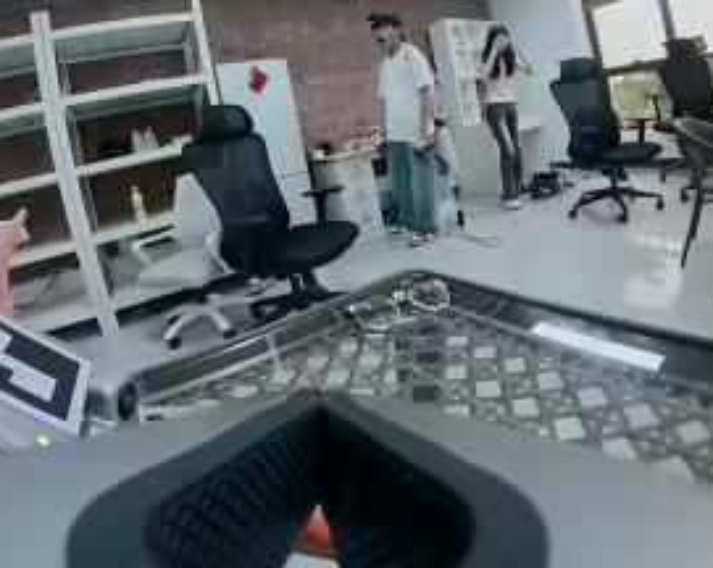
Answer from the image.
Compare the depth of the spot at pixel (653, 280) and the spot at pixel (201, 35); which is closer to the camera? Answer in a sentence. -> The spot at pixel (653, 280) is in front.
the depth at the spot at pixel (543, 80)? Tell me briefly. -> Depth: 3.64 metres.
Could you check if the spot at pixel (522, 256) is closer to the camera than 4 metres? Write 1 for yes and 0 for no. -> 1
Please compare the spot at pixel (22, 280) and the spot at pixel (293, 59) and say which is nearer to the camera. Tell me briefly. -> Going with the spot at pixel (22, 280).
Camera distance of the spot at pixel (640, 203)? Tell me briefly. -> Somewhere near 2.41 metres.
